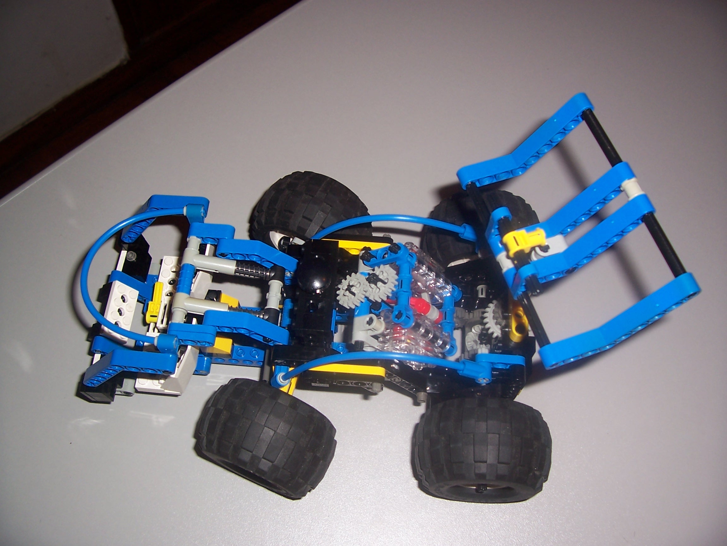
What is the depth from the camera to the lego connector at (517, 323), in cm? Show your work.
Opposite edges: (518, 301), (518, 342)
Actual span parallel to the image plane ≈ 2.0 cm
Span in pixels = 342 − 301 = 41 px
Focal length ≈ 710 px
Distance from the camera = focal length × actual span / span in pixels = 710 × 2.0 / 41 = 34.6 cm
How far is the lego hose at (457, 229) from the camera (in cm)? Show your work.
Opposite edges: (318, 231), (476, 233)
Actual span parallel to the image plane ≈ 8.0 cm
Span in pixels = √((476 − 318)² + (233 − 231)²) = 158 px
Distance from the camera = focal length × actual span / span in pixels = 710 × 8.0 / 158 = 35.9 cm
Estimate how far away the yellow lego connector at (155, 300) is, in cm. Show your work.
Opposite edges: (159, 281), (149, 323)
Actual span parallel to the image plane ≈ 2.4 cm
Span in pixels = √((159 − 149)² + (323 − 281)²) = 43 px
Distance from the camera = focal length × actual span / span in pixels = 710 × 2.4 / 43 = 39.6 cm
